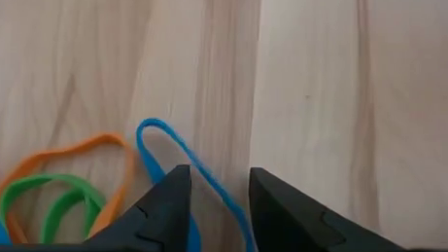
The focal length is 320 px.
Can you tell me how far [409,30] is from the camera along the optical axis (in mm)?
136

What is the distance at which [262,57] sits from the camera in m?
0.124

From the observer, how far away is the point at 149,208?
71 millimetres

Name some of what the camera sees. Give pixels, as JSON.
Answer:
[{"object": "blue band", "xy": [214, 183]}]

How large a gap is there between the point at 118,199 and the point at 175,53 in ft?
0.188

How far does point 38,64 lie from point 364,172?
0.125 m

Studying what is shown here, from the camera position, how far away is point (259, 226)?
94 millimetres

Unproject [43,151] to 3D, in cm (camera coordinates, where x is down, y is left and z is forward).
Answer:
(0.9, 6.1, 10.1)

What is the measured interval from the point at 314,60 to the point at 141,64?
67 millimetres

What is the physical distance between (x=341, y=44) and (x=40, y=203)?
4.95 inches

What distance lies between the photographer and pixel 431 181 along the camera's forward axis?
117 millimetres

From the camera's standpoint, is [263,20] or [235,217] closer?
[235,217]

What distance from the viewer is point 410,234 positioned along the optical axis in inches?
4.33

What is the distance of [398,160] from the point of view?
11.8cm

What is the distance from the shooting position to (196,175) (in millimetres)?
106

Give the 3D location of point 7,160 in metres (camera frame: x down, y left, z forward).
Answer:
(0.012, 0.074, 0.101)

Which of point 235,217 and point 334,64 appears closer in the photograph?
point 235,217
